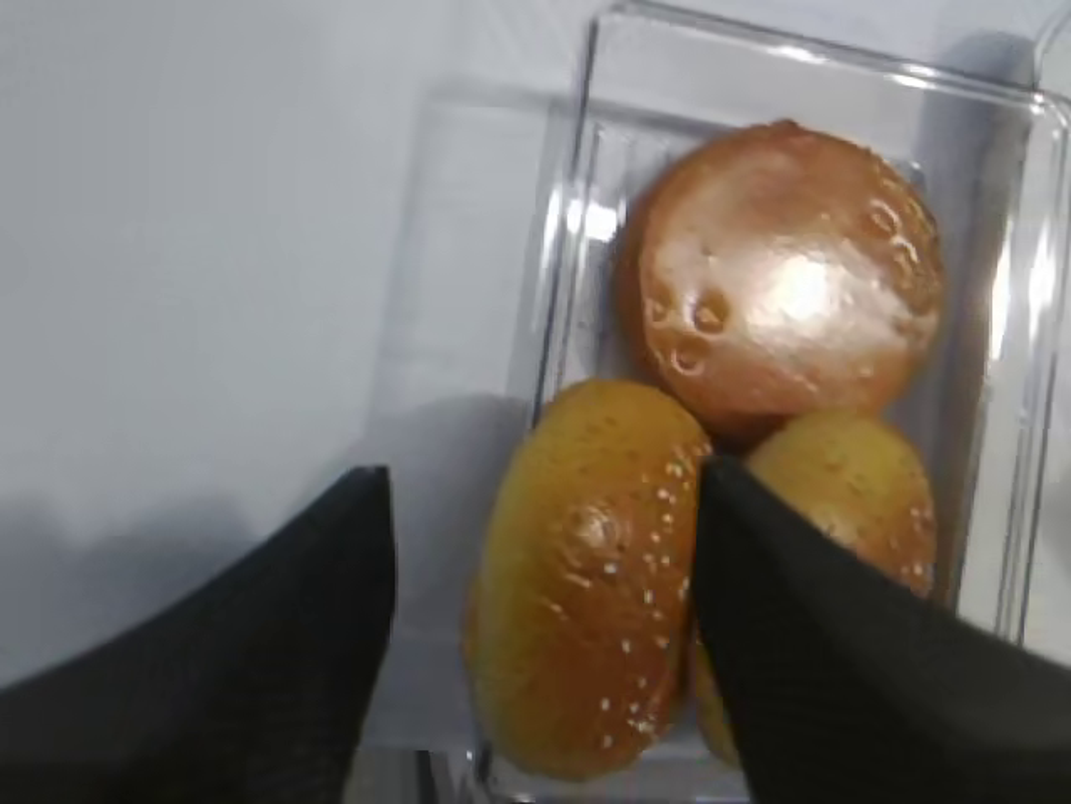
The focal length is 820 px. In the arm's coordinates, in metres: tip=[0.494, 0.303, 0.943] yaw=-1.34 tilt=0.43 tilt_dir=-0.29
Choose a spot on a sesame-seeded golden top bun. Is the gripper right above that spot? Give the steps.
Sesame-seeded golden top bun: pixel (588, 595)
Going straight down, the gripper lands at: (493, 504)
Gap right in the picture ≈ 0.017 m
Gap up in the picture ≈ -0.017 m
Picture right, in the arm's axes = (cos(yaw), sin(yaw)) = (cos(-1.34), sin(-1.34)) = (0.229, -0.973)
Picture up, in the arm's axes = (-sin(yaw), cos(yaw)) = (0.973, 0.229)
Move = gap right × picture right + gap up × picture up = 0.017 × (0.229, -0.973) + (-0.017) × (0.973, 0.229) = (-0.013, -0.020) m
New position = tip + move = (0.494, 0.303) + (-0.013, -0.020) = (0.481, 0.283) m
Distance to move = √((-0.013)² + (-0.020)²) = 0.024 m
Lined up (within 0.02 m)? 0.024 ≥ 0.02, so no
